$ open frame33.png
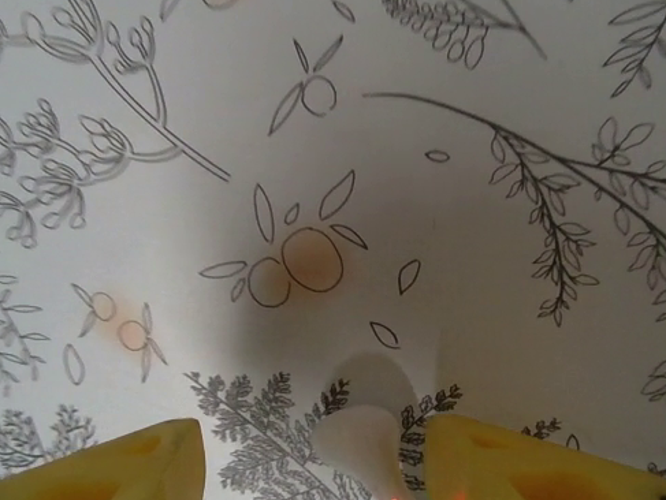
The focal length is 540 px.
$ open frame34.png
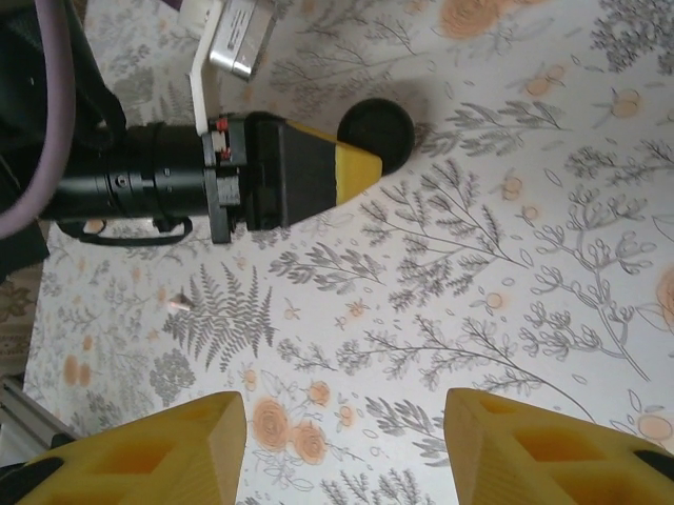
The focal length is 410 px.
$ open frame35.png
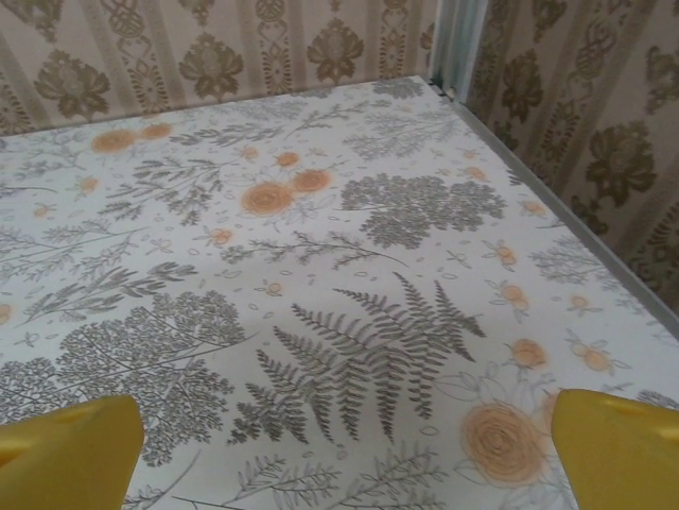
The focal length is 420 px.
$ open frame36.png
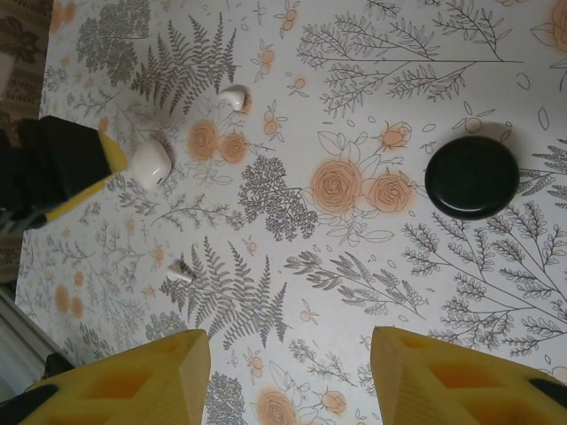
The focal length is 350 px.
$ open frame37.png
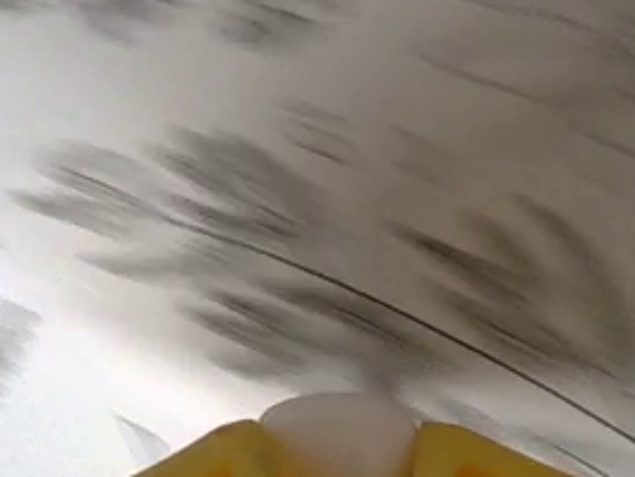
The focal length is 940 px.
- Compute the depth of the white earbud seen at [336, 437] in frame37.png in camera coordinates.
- around 3.9 in
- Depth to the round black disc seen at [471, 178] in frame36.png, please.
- around 7.6 in
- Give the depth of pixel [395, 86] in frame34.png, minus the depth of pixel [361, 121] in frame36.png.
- 1.9 in
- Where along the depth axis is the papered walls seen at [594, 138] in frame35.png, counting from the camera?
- around 13.9 in
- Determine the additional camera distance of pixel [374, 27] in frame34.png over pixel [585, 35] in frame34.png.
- around 3.3 in
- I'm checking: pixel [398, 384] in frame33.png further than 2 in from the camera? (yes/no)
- yes
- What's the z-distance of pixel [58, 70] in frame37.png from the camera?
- around 3.8 in
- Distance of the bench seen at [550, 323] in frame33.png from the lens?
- around 3.8 in
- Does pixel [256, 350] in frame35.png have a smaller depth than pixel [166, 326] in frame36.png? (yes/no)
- yes
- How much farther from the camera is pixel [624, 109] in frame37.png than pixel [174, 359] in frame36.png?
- 0.8 in
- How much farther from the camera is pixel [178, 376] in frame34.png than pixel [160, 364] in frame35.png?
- 6.5 in
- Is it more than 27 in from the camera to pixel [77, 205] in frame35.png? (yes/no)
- no
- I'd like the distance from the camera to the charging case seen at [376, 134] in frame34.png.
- around 10.1 in
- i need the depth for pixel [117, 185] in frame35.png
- around 13.8 in
